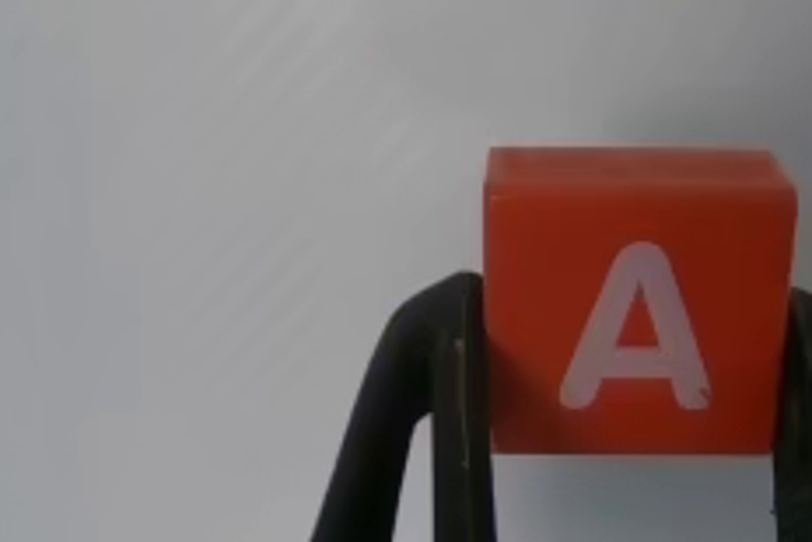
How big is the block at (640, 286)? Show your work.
True size ≈ 3.1 cm
Edge pixels: (640, 148), (640, 452)
Size in pixels = 452 − 148 = 304 px
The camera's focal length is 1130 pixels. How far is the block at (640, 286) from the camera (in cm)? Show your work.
Depth = focal length × true size ÷ size in pixels = 1130 × 3.1 ÷ 304 = 11.5 cm
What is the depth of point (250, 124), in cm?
18.7
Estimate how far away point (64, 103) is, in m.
0.19
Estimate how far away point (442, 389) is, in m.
0.11
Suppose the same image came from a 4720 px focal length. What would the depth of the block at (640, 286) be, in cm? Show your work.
Depth = focal length × true size ÷ size in pixels = 4720 × 3.1 ÷ 304 = 48.1 cm
